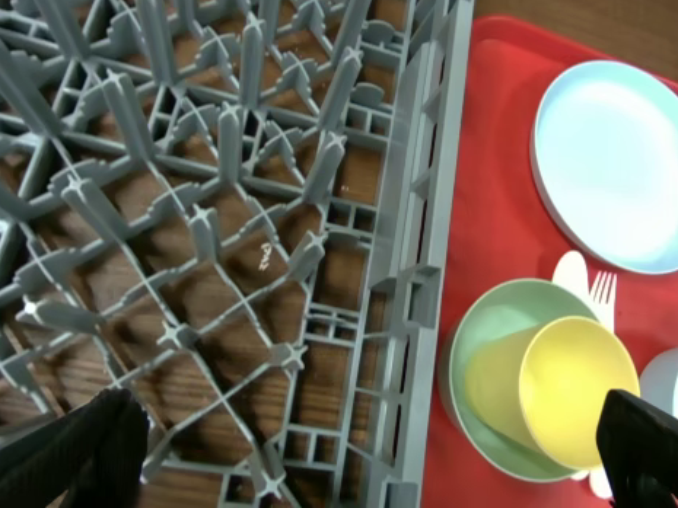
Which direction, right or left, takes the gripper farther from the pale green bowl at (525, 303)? left
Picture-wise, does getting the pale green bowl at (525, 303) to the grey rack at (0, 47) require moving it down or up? up
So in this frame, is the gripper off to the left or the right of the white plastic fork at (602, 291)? left
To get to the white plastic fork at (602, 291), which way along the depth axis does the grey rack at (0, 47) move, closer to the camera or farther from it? farther
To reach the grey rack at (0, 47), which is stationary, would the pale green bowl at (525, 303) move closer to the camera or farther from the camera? closer
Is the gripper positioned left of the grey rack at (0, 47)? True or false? False
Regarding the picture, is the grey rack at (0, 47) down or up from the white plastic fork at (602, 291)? up
